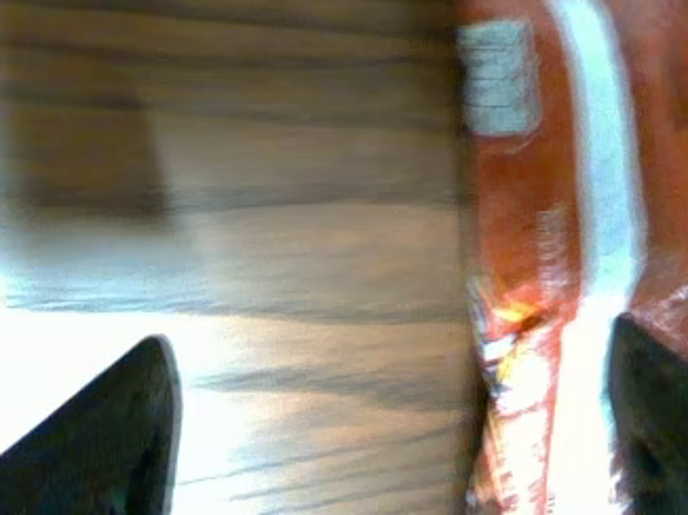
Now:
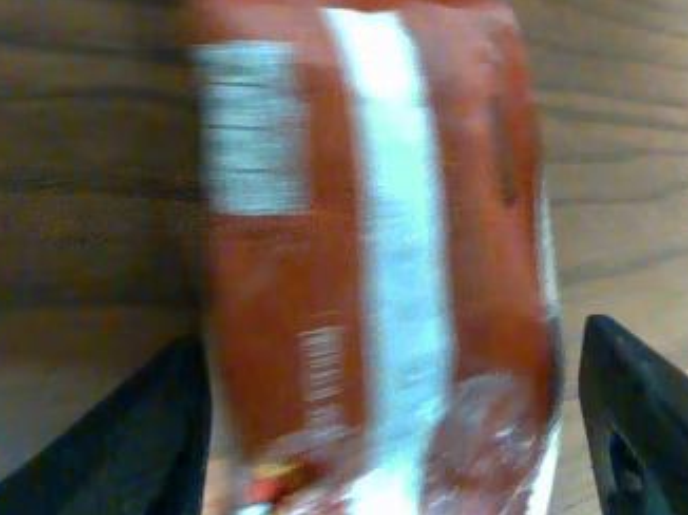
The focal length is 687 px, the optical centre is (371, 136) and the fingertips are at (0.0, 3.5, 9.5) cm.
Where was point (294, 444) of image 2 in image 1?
[531, 291]
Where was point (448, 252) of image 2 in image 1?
[635, 162]
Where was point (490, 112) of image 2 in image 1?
[662, 64]
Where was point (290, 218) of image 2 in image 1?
[523, 136]
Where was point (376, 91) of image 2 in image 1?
[580, 51]
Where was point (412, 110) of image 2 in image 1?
[606, 63]
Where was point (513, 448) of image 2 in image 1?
out of view
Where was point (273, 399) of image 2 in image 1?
[515, 258]
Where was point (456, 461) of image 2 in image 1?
[650, 308]
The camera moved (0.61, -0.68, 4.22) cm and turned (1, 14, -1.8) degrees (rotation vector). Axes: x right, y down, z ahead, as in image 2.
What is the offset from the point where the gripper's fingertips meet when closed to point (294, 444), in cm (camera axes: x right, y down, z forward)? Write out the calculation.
Same point in image 1: (531, 291)
Lens distortion: small
Without the rotation = (531, 291) rotated by (-1, -14, 1.8) degrees = (356, 302)
Shift in y = 302 - 444 = -142 px
Pixels from centre = 302 - 136 = 166 px
Depth = (focal length * move down - pixels from centre * move ahead) / shift = (687 * (-0.68) - 166 * 4.22) / (-142) = (-467.16 - 700.52) / (-142) = -1167.68 / (-142) = 8.2 cm
Right of the camera = (x - centre x) * depth / focal length = (294 - 371) * 8.2 / 687 = -0.9 cm
Down from the camera = (y - centre y) * depth / focal length = (444 - 136) * 8.2 / 687 = 3.7 cm
From the fingertips = (right, down, depth) - fingertips = (-0.9, 3.7, 8.2) - (0.0, 3.5, 9.5) = (-0.9, 0.2, -1.3) cm
Between the fingers? yes
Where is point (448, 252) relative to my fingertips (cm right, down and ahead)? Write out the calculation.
Same point in image 1: (635, 162)
Lens distortion: small
Without the rotation = (635, 162) rotated by (-1, -14, 1.8) degrees = (455, 177)
Shift in y = 177 - 252 = -75 px
Pixels from centre = 177 - 136 = 41 px
Depth = (focal length * move down - pixels from centre * move ahead) / shift = (687 * (-0.68) - 41 * 4.22) / (-75) = (-467.16 - 173.02) / (-75) = -640.18 / (-75) = 8.5 cm
Right of the camera = (x - centre x) * depth / focal length = (448 - 371) * 8.5 / 687 = 1.0 cm
Down from the camera = (y - centre y) * depth / focal length = (252 - 136) * 8.5 / 687 = 1.4 cm
From the fingertips = (right, down, depth) - fingertips = (1.0, 1.4, 8.5) - (0.0, 3.5, 9.5) = (1.0, -2.1, -1.0) cm
Between the fingers? no
